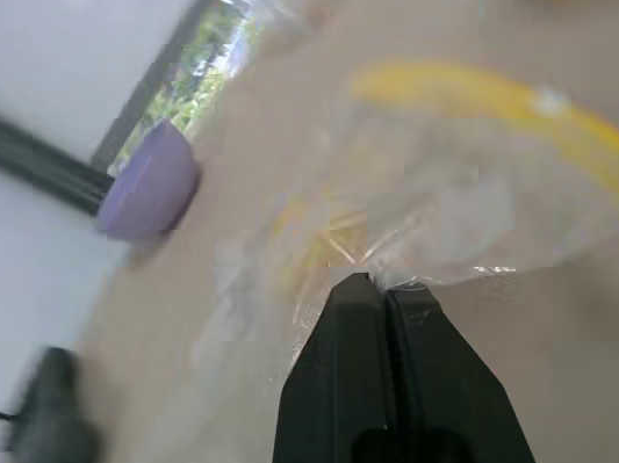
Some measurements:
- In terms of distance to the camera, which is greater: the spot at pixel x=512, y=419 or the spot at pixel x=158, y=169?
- the spot at pixel x=158, y=169
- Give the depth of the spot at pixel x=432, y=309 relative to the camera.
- 7.6 cm
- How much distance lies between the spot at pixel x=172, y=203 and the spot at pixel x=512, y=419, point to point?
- 41.5 cm
